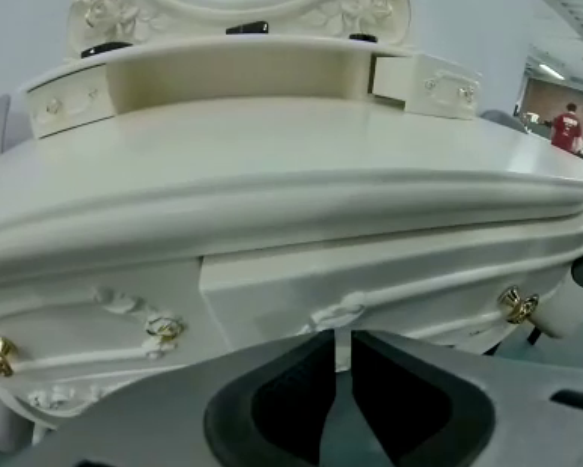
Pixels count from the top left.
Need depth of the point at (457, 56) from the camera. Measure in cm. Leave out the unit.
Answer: 36.7
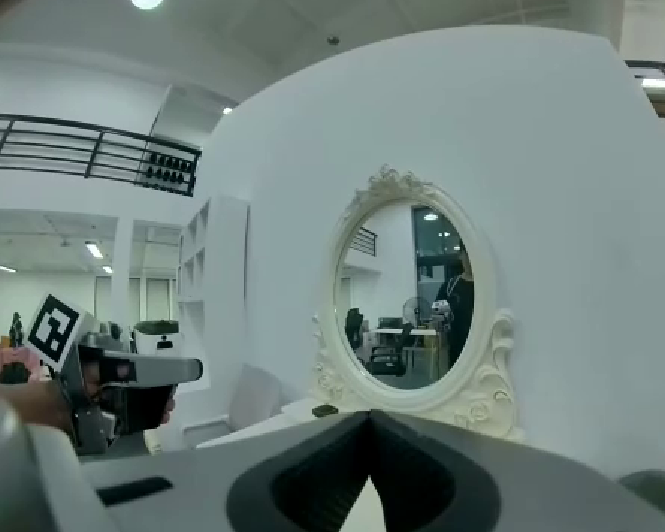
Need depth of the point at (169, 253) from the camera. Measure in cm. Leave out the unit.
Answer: 444.4
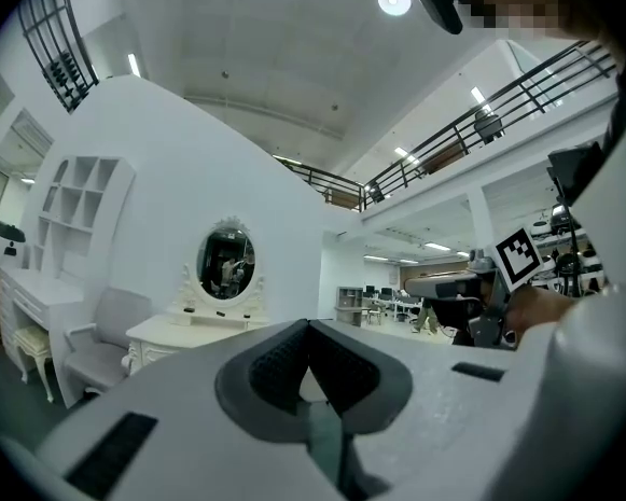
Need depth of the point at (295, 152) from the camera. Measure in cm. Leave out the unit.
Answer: 577.3
